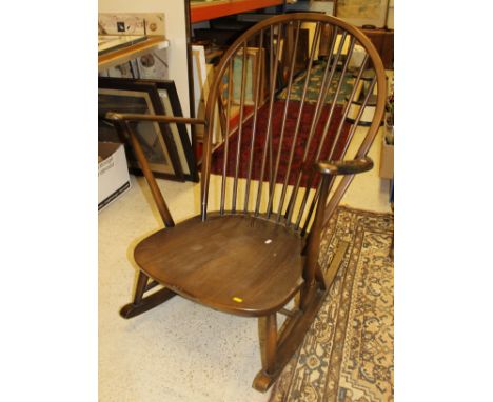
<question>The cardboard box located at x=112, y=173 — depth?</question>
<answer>Around 2.09 m.</answer>
